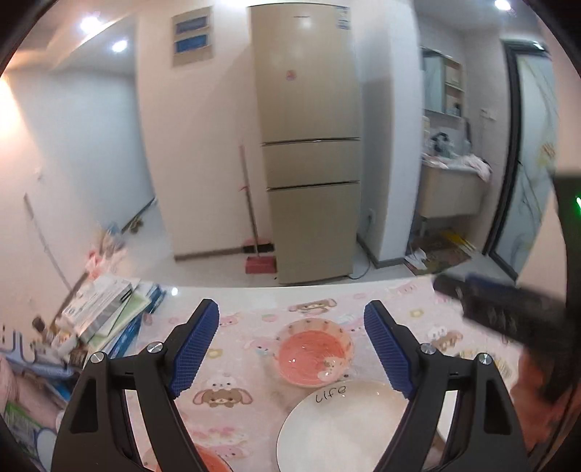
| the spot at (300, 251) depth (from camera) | 1.4 meters |
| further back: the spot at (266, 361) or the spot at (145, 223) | the spot at (145, 223) |
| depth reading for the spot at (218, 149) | 1.4 meters |
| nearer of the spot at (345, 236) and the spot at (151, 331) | the spot at (151, 331) |
